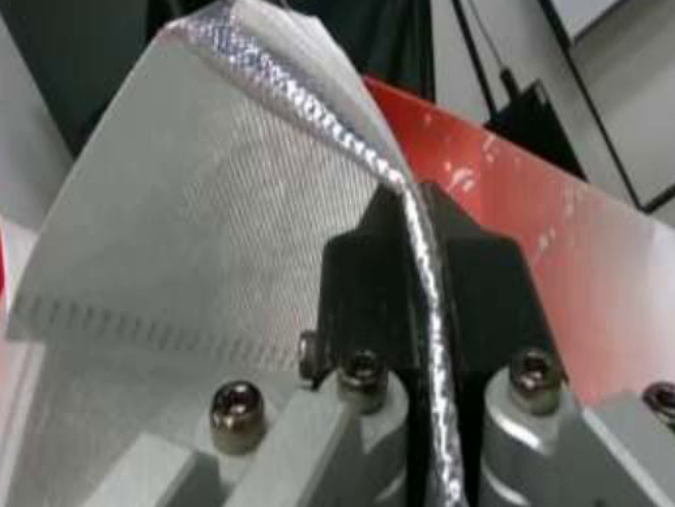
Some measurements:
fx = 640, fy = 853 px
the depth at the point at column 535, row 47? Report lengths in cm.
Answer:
246.4 cm
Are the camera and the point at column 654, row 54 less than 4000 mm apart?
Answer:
yes
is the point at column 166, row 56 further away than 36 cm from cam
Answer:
no
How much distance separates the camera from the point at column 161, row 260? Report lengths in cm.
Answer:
17.1 cm
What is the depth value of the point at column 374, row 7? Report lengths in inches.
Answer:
49.6 in
